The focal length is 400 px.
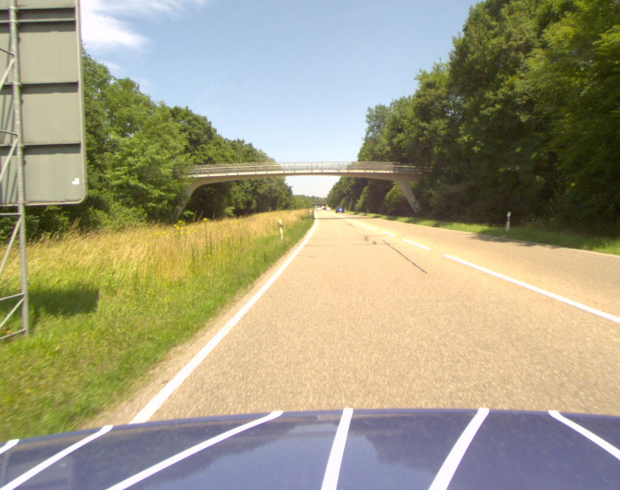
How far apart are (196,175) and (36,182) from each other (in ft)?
139

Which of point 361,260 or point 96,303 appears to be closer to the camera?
point 96,303

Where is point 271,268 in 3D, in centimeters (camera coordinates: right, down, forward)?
(-93, 60, 1111)

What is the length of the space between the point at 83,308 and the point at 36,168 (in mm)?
2517

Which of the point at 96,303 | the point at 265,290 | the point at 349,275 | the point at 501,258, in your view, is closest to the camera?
the point at 96,303

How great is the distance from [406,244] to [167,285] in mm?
10289

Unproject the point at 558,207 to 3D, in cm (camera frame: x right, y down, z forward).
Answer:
(1412, -208, 2115)

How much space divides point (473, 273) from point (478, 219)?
71.0 ft

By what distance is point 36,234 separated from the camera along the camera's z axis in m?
22.2

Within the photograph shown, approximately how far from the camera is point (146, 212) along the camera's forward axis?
3870 cm

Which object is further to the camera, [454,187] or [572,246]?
[454,187]

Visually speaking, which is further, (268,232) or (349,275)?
(268,232)

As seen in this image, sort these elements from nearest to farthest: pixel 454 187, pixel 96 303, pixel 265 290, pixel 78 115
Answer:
1. pixel 78 115
2. pixel 96 303
3. pixel 265 290
4. pixel 454 187

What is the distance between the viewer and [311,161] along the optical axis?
4731cm

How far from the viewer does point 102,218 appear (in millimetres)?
29631

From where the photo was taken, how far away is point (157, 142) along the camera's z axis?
1584 inches

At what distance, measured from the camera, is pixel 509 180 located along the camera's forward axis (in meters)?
23.8

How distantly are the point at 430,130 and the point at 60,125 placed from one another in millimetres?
35644

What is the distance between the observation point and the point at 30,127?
5319 mm

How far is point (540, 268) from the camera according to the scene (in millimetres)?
9522

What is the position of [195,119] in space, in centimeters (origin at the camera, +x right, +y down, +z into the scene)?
(-1402, -1601, 5124)

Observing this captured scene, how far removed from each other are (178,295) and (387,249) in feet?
28.0

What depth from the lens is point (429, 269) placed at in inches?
388
